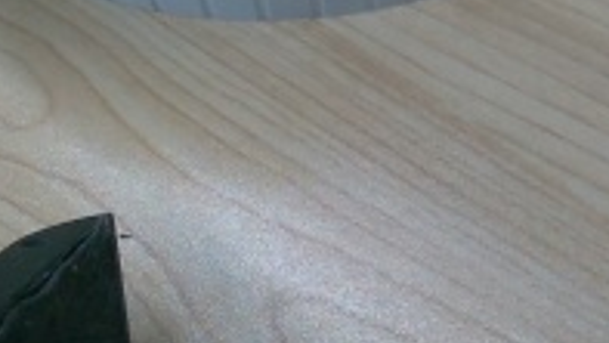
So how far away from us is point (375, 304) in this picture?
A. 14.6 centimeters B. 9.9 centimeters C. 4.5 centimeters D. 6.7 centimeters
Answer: B
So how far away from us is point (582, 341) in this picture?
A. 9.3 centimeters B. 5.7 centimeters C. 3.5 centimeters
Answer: A
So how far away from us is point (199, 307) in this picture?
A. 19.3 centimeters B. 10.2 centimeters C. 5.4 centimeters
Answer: B
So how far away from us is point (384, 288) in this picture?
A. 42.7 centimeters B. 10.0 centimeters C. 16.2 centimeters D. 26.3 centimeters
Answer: B
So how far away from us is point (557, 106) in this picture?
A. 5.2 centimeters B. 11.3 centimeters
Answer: B
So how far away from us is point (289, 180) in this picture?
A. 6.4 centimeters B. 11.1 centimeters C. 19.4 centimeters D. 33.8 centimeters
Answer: B
